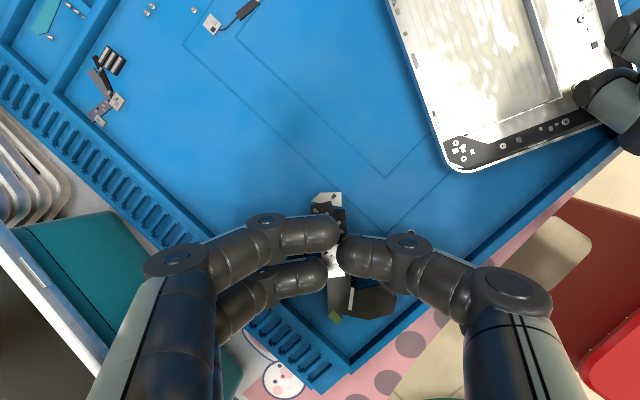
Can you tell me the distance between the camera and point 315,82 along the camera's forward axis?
0.384 ft

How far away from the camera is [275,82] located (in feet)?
0.390

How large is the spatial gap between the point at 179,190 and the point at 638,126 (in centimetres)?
19.2

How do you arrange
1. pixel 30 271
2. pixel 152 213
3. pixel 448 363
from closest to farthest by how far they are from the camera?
pixel 30 271, pixel 152 213, pixel 448 363

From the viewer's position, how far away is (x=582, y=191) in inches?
20.33

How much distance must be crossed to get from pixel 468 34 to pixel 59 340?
199 millimetres

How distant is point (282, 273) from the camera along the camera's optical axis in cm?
10.6

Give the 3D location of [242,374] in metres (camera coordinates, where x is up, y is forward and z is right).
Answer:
(-0.102, 0.144, -0.045)

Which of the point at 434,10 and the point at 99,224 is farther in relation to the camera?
the point at 99,224

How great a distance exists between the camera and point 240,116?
0.123 metres

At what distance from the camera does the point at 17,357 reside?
3.57 inches

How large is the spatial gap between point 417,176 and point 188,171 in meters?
0.117

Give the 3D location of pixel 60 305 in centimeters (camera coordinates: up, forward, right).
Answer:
(-3.8, 8.9, -9.4)

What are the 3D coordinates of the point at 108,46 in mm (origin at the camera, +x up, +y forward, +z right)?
(77, 124, -107)

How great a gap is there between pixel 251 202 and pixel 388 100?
0.084 meters

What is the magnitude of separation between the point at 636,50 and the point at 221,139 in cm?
15.8

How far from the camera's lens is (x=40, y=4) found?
0.127 m

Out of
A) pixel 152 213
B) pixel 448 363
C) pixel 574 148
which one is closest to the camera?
pixel 574 148

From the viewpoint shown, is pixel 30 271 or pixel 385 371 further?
pixel 385 371

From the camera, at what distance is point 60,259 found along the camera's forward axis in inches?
4.12

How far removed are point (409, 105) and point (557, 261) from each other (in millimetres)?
667

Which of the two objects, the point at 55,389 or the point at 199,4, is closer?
the point at 55,389

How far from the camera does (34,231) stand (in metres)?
0.103
